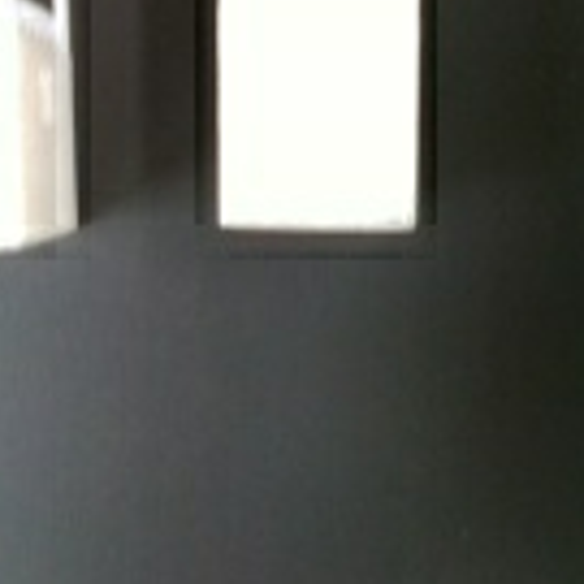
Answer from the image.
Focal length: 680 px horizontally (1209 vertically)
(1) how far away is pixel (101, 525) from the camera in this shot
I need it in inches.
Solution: 5.3
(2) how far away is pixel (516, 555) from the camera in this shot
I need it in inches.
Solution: 5.4
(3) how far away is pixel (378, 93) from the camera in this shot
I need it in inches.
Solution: 3.9
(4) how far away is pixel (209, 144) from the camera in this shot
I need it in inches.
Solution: 5.2
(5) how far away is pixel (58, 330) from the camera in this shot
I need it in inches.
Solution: 5.2
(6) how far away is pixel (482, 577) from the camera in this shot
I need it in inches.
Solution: 5.4
